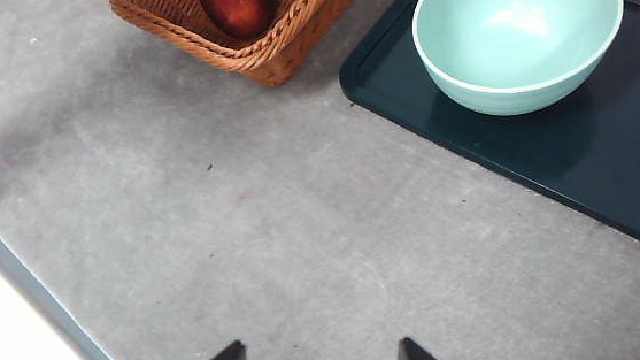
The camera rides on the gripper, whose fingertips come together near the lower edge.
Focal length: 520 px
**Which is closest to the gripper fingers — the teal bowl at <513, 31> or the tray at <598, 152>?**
The tray.

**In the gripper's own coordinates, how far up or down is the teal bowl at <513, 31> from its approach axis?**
7.1 cm up.

